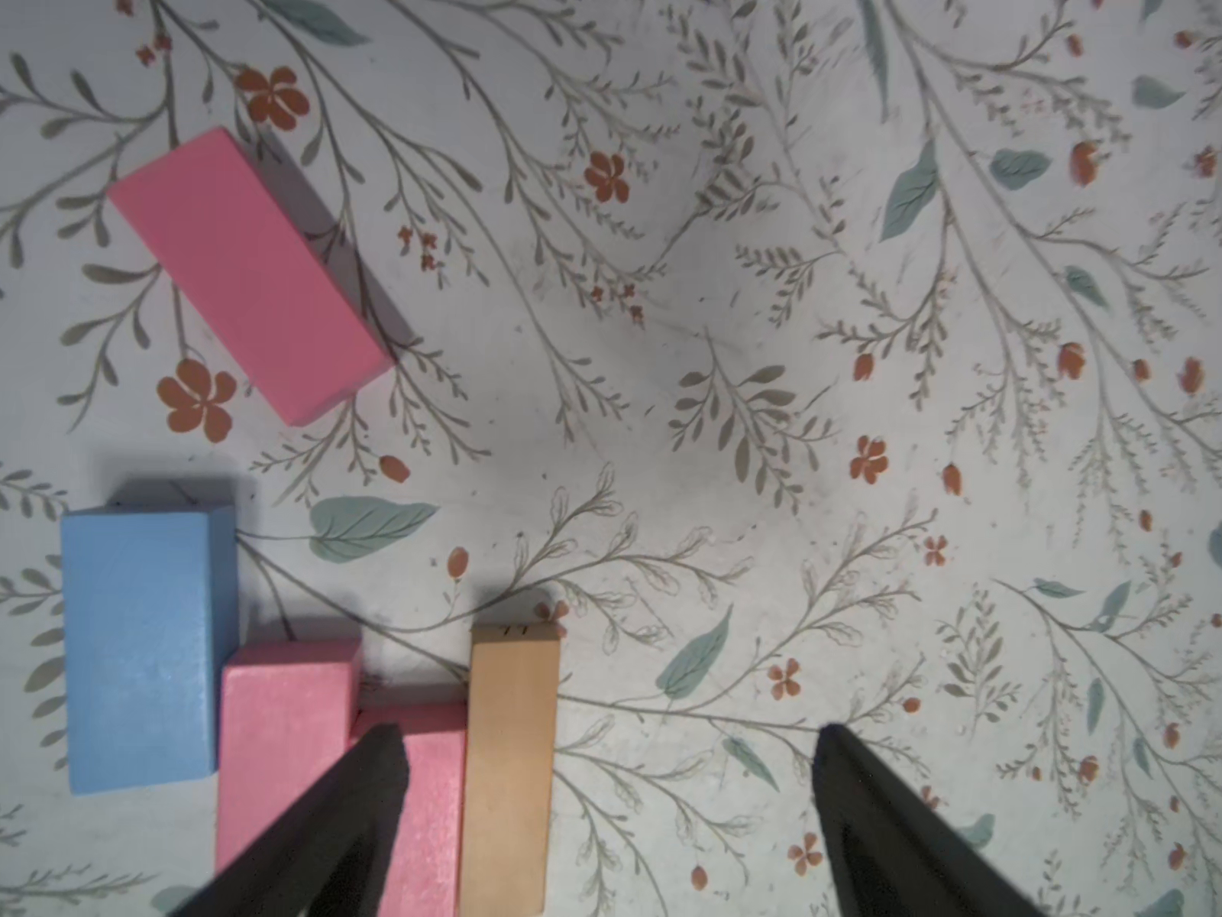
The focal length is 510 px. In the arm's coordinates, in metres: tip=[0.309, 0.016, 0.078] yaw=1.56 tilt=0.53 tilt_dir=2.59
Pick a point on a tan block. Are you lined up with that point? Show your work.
Tan block: pixel (509, 762)
Spot straight below the gripper: (555, 647)
Error right in the image ≈ -0.014 m
Error up in the image ≈ -0.028 m
Image right, in the arm's axes = (cos(yaw), sin(yaw)) = (cos(1.56), sin(1.56)) = (0.011, 1.000)
Image up, in the arm's axes = (-sin(yaw), cos(yaw)) = (-1.000, 0.011)
Move = error right · image right + error up · image up = -0.014 · (0.011, 1.000) + (-0.028) · (-1.000, 0.011) = (0.028, -0.014) m
New position = tip + move = (0.309, 0.016) + (0.028, -0.014) = (0.337, 0.002) m
Length of the move = √(0.028² + (-0.014)²) = 0.031 m
Lined up (within 0.02 m)? 0.031 ≥ 0.02, so no
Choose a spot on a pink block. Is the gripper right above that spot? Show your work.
Pink block: pixel (431, 818)
Spot straight below the gripper: (555, 647)
Error right in the image ≈ -0.034 m
Error up in the image ≈ -0.039 m
Image right, in the arm's axes = (cos(yaw), sin(yaw)) = (cos(1.56), sin(1.56)) = (0.011, 1.000)
Image up, in the arm's axes = (-sin(yaw), cos(yaw)) = (-1.000, 0.011)
Move = error right · image right + error up · image up = -0.034 · (0.011, 1.000) + (-0.039) · (-1.000, 0.011) = (0.039, -0.034) m
New position = tip + move = (0.309, 0.016) + (0.039, -0.034) = (0.348, -0.018) m
Length of the move = √(0.039² + (-0.034)²) = 0.052 m
Lined up (within 0.02 m)? 0.052 ≥ 0.02, so no
